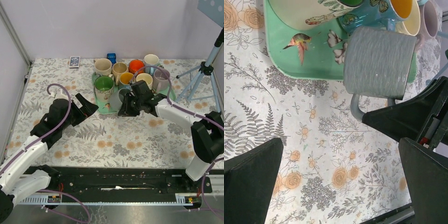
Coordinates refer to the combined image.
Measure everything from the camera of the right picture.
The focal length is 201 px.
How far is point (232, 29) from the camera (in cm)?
26.0
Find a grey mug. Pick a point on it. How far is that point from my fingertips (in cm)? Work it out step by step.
Where the fingertips would meet: at (342, 139), depth ≈ 14.9 cm
Grey mug: at (377, 63), depth ≈ 25.1 cm
Forward = object depth - fingertip depth = 25.1 - 14.9 = 10.2 cm
Right of the fingertips ≈ 4.3 cm
Down from the fingertips ≈ -8.2 cm
Distance = √(forward² + right² + down²) = √(10.2² + 4.3² + (-8.2)²) = 13.8 cm
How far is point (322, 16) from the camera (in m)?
0.27
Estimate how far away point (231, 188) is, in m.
0.08
